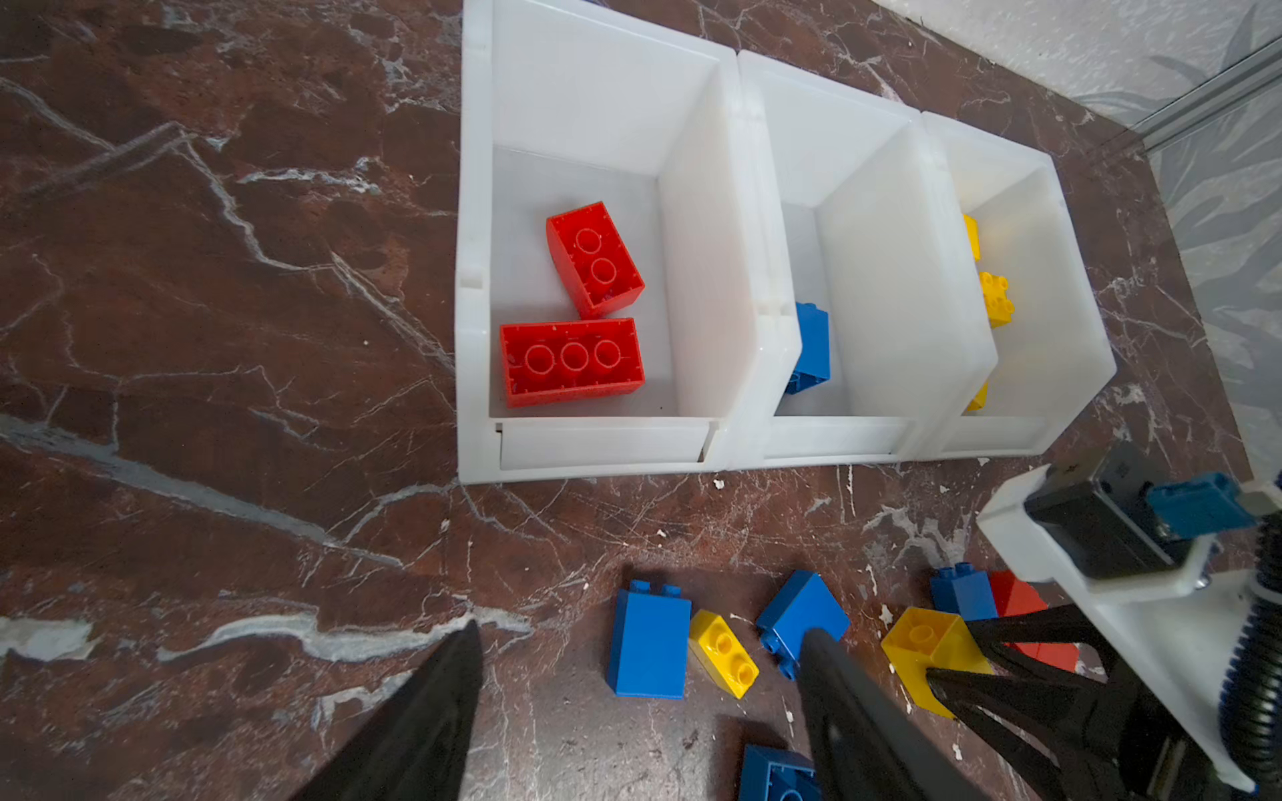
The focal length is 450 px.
(1) To get to the red lego at 603,282, what vertical direction in the photo does the blue lego at 652,615 need to move in?
A. down
B. up
Solution: B
(2) Would the blue lego at 652,615 be narrow enough for fingers opened to 48 millimetres?
A. No
B. Yes
Solution: B
(3) For reaching the yellow brick at 714,643, does the red lego at 603,282 go up or down in the picture?
A. down
B. up
Solution: A
